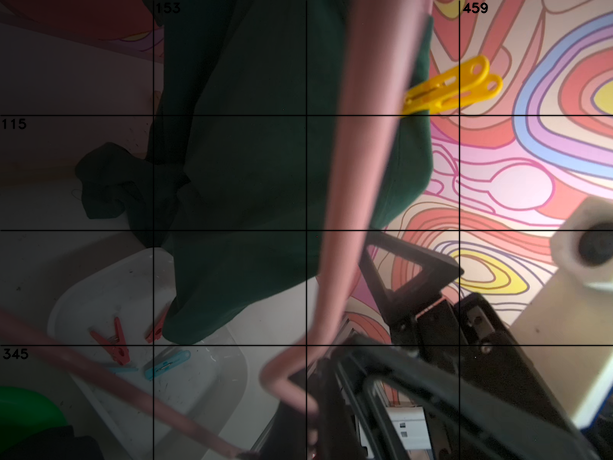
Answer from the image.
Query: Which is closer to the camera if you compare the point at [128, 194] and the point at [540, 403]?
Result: The point at [540, 403]
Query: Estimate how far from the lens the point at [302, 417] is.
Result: 68 millimeters
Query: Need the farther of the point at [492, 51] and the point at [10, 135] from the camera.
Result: The point at [492, 51]
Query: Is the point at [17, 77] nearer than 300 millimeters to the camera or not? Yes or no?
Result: No
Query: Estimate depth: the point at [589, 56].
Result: 393 millimeters
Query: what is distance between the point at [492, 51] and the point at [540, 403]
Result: 552 millimeters
